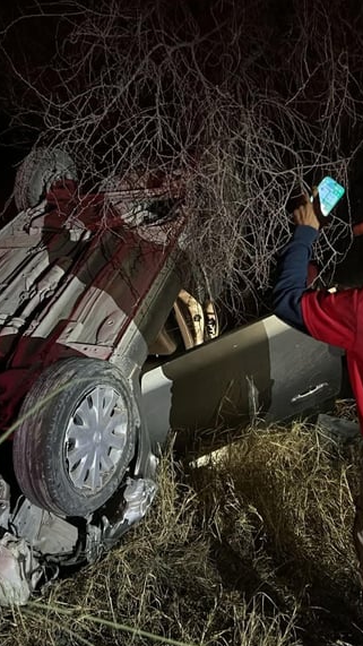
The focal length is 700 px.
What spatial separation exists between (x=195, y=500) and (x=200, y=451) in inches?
10.7

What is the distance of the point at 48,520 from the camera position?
2.89 meters

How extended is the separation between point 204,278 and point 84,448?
1328 millimetres

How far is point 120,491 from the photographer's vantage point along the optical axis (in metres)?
3.08

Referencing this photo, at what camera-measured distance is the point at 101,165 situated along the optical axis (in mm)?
4045

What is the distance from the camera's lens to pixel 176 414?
3489mm

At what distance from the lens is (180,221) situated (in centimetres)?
360

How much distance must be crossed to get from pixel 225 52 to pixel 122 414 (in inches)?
78.7

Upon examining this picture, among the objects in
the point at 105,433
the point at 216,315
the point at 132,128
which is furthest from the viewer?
the point at 216,315

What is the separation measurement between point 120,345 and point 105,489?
62 cm

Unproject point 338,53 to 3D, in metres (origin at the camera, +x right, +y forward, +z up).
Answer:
(0.86, 3.78, 1.46)

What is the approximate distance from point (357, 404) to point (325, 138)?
1.82m

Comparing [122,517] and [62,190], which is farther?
[62,190]

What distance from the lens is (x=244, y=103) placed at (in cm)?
376

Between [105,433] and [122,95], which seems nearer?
[105,433]

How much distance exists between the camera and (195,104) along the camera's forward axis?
362 cm

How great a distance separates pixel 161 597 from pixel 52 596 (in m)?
0.45

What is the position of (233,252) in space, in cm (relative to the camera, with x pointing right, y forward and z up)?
(28, 375, 38)

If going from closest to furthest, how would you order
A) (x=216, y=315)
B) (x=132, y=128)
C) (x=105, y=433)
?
(x=105, y=433) < (x=132, y=128) < (x=216, y=315)

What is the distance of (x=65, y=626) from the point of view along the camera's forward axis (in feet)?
8.90

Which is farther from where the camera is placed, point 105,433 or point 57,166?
point 57,166

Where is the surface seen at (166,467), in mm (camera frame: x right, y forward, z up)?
(-72, 3424, -706)

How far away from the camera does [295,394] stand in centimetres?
396
